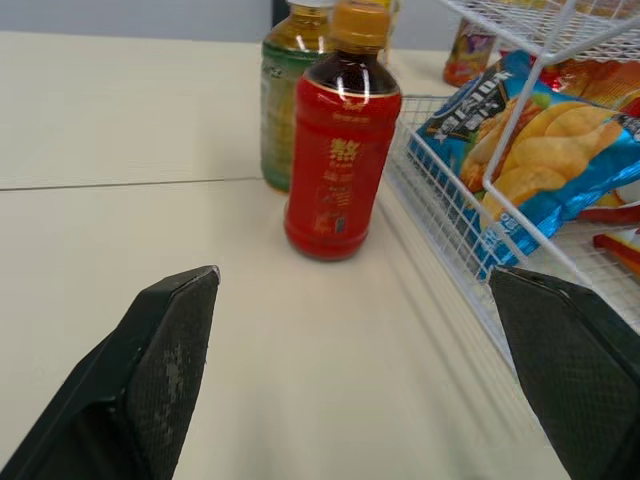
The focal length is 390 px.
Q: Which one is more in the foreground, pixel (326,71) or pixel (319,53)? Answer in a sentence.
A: Of the two, pixel (326,71) and pixel (319,53), the one nearest the camera is pixel (326,71).
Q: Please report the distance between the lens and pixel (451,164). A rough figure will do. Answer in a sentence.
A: Pixel (451,164) appears at a camera distance of 306 millimetres.
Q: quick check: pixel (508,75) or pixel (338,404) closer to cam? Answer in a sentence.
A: From the camera's viewpoint, the closer of pixel (508,75) and pixel (338,404) is pixel (338,404).
